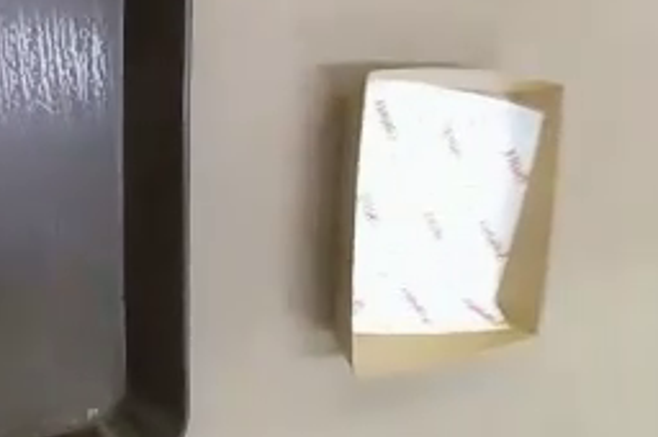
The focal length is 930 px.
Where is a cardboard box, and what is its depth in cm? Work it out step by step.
Pixel: (440, 199)
Edges: (441, 363), (457, 70)
Apparent size = √((457 - 441)² + (363 - 70)²) = 293 px
True size ≈ 15.3 cm
Depth = focal length × true size / apparent size = 930 × 15.3 / 293 = 48.6 cm
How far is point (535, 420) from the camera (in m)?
0.577
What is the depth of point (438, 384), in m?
0.517
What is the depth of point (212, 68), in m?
0.387
